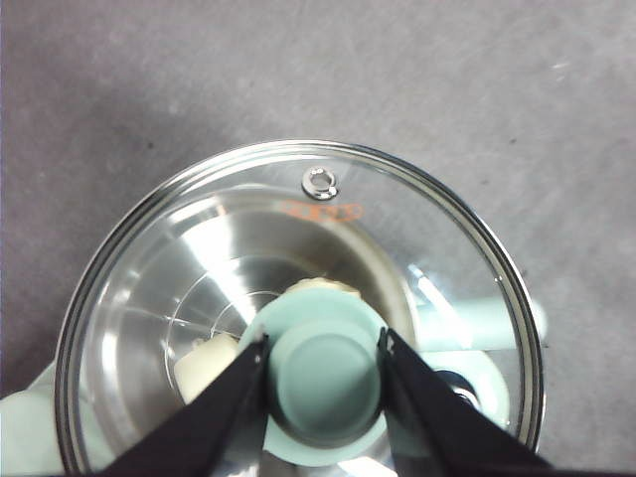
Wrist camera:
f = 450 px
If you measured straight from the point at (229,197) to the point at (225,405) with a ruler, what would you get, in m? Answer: Roughly 0.089 meters.
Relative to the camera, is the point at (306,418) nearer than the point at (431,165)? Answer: Yes
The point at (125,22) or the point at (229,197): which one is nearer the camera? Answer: It's the point at (229,197).
